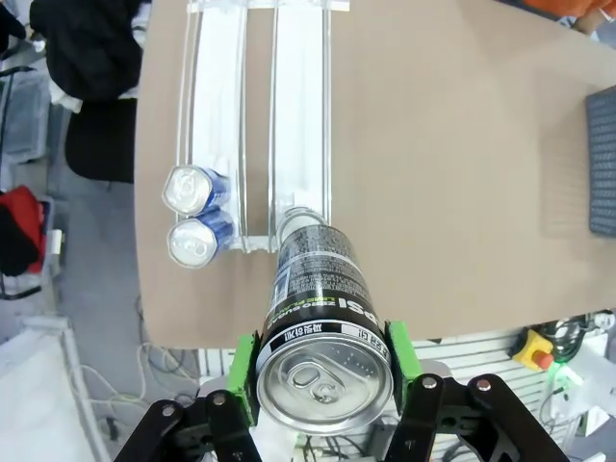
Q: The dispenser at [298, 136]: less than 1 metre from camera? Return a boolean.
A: True
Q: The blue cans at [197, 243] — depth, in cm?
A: 34.3 centimetres.
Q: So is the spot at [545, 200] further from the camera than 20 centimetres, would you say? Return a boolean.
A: True
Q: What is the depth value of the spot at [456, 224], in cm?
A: 50.3 centimetres.
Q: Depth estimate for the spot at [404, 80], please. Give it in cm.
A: 47.4 centimetres.
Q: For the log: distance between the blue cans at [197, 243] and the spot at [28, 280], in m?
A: 1.451 metres.
